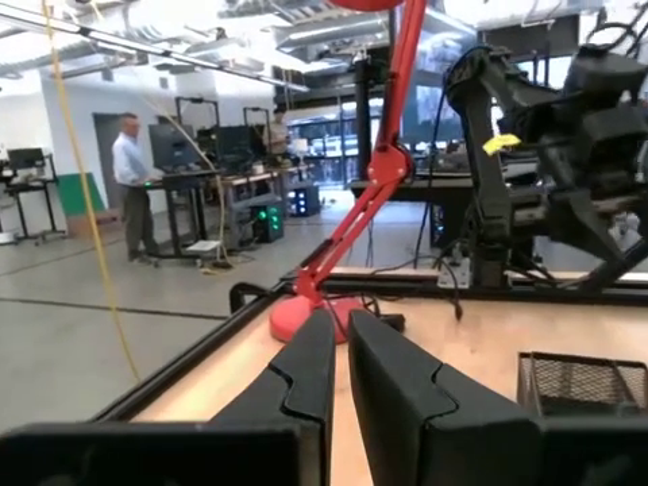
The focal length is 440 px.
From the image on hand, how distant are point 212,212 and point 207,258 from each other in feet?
1.772

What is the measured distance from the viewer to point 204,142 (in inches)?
171.76

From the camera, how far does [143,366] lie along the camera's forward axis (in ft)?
7.487

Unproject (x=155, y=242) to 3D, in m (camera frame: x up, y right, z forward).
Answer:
(0.007, -1.805, 4.578)

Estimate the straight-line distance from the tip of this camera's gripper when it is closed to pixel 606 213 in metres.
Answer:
0.429

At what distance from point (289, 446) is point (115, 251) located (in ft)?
17.892

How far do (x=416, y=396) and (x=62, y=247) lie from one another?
6052mm

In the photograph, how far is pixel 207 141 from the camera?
436.7cm

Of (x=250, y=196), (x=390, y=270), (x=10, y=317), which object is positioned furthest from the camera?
(x=250, y=196)

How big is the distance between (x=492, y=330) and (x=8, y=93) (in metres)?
6.314

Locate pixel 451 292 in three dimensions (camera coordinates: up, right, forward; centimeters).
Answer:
(-8.1, 20.7, 73.0)

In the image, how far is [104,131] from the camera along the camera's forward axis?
17.286 feet

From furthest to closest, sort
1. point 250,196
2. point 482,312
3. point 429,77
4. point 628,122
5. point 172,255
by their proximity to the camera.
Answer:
point 250,196
point 172,255
point 429,77
point 482,312
point 628,122

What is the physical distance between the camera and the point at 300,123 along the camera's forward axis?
5.044m

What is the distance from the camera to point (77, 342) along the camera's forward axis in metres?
2.633

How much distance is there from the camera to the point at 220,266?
397.3 centimetres

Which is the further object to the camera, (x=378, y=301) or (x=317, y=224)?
(x=317, y=224)

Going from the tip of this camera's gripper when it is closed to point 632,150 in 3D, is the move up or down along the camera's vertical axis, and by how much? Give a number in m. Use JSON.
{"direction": "up", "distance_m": 0.106}

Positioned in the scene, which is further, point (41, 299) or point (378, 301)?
point (41, 299)

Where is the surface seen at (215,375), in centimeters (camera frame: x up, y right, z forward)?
(-16.5, -13.5, 53.1)

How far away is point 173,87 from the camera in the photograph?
17.396 ft

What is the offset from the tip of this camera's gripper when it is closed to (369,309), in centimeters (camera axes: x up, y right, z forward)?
(-7.8, 6.3, 54.0)

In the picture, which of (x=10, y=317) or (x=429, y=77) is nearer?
(x=429, y=77)

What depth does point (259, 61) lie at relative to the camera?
5.179 meters

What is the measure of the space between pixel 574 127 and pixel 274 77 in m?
5.141

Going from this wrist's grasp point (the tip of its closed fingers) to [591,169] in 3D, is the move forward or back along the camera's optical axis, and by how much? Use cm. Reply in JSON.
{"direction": "forward", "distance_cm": 32.8}

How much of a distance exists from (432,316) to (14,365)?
264.3cm
